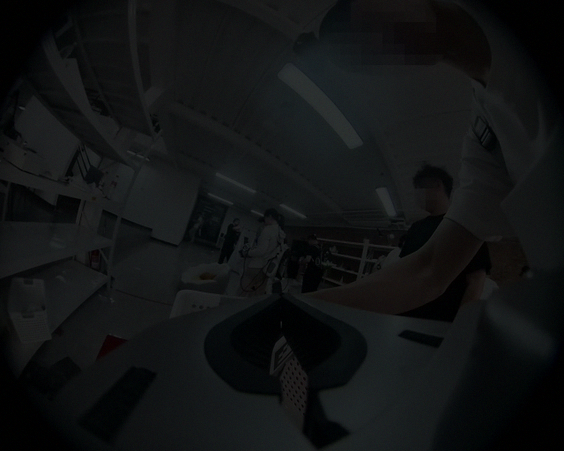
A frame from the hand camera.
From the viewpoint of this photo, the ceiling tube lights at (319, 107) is 1.08 meters away.
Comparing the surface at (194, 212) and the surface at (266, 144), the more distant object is the surface at (194, 212).
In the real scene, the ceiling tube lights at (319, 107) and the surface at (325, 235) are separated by 4.55 meters, point to point.
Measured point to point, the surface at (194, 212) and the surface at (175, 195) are 1.02 meters apart.
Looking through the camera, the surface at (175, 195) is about 4.36 meters away.
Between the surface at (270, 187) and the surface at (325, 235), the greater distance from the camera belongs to the surface at (325, 235).
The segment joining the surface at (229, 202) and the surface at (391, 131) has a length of 5.38 meters.
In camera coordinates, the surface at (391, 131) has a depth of 1.27 meters.
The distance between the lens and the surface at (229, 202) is 5.24 meters.
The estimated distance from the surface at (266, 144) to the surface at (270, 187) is 1.94 meters.
